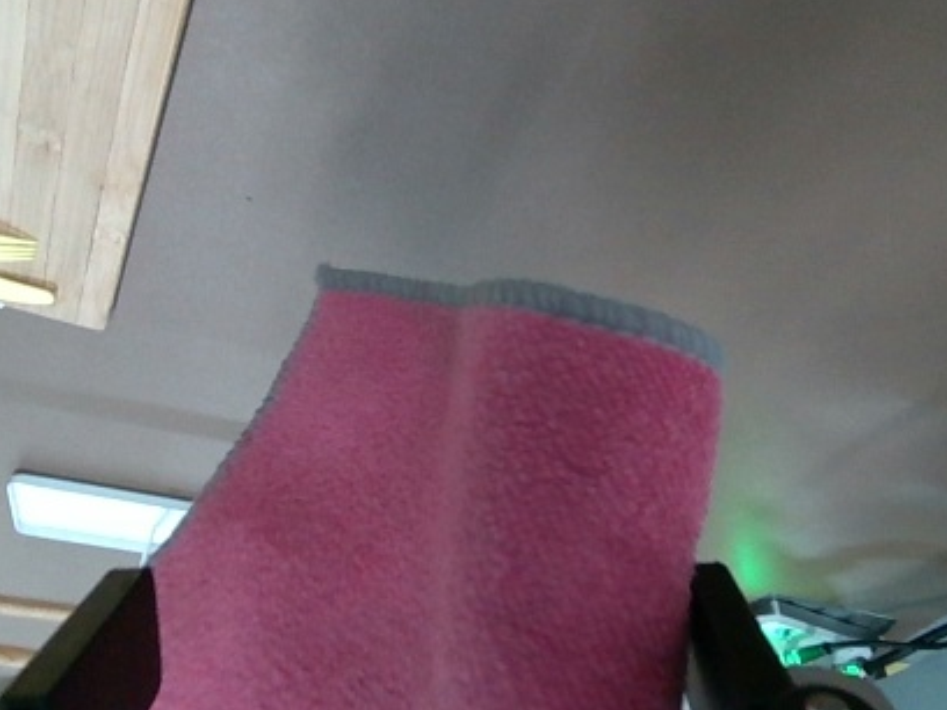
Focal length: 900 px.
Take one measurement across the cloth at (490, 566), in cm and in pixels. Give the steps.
Real size ≈ 9.4 cm
Endpoints: (181, 526), (688, 593)
Size in pixels = √((688 - 181)² + (593 - 526)²) = 511 px
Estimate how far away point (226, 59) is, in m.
0.443
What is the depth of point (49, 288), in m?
0.574
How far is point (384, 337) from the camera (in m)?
0.183
